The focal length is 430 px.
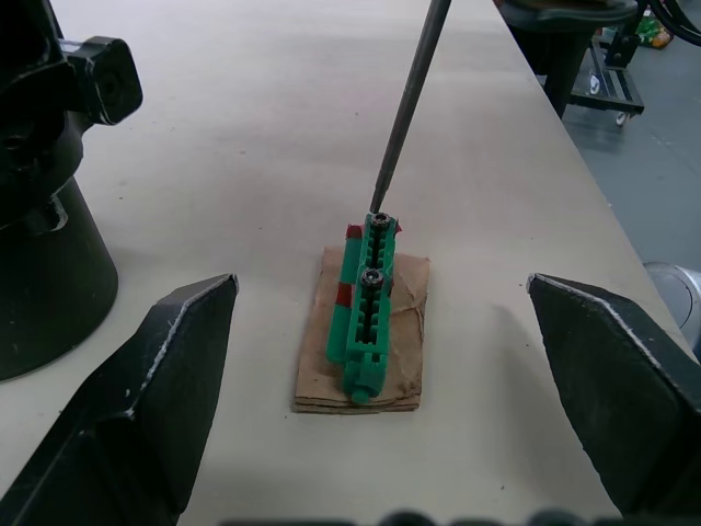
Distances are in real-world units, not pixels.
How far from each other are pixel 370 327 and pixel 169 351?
4.3 cm

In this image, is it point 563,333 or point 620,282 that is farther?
point 620,282

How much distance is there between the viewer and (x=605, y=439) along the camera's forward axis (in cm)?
7.0

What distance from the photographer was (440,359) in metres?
0.108

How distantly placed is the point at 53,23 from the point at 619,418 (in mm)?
109

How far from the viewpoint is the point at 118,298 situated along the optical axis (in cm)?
11.7

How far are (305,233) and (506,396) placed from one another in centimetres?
7.7

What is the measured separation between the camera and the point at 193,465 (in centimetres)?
7.1

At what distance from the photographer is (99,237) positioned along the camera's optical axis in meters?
0.110

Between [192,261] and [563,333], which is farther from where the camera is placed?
[192,261]

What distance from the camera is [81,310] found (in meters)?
0.102

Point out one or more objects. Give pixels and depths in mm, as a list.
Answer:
- small green block [368,318]: 99 mm
- tan cardboard scrap [410,330]: 108 mm

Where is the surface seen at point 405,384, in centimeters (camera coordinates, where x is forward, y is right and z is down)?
(9.7, 1.3, 2.8)

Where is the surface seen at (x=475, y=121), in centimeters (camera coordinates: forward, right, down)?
(20.5, 6.0, -6.7)

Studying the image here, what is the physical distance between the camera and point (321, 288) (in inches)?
4.67

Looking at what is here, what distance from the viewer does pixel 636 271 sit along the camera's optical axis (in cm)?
13.0

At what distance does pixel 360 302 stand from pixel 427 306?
30 mm
